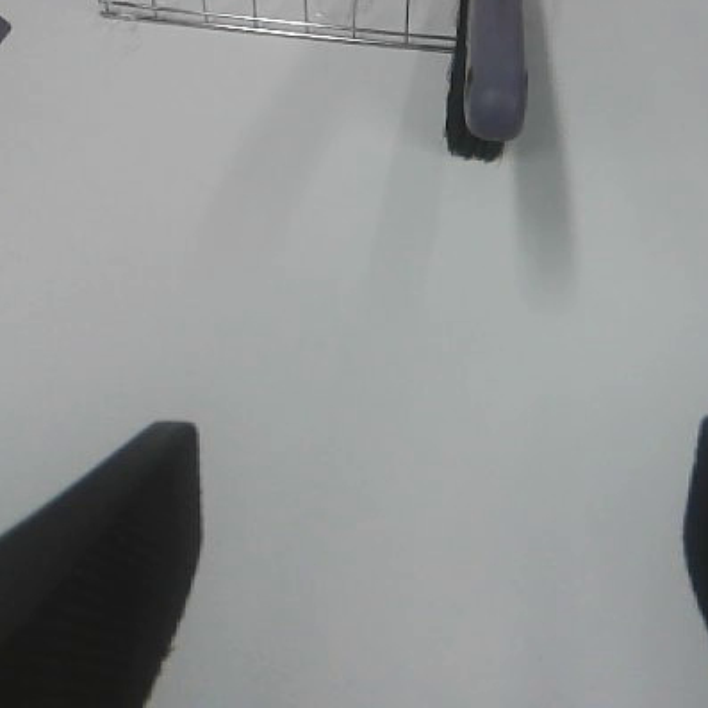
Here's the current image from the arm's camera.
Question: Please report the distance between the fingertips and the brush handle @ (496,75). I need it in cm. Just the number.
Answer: 31.2

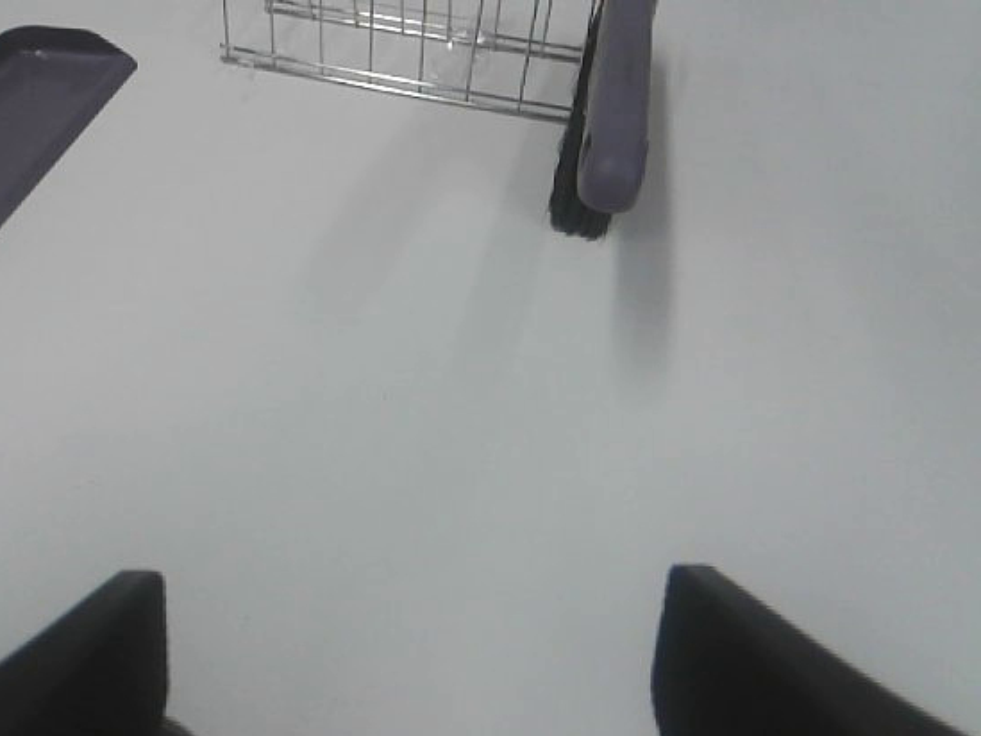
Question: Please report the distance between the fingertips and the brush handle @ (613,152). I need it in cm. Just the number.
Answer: 32.1

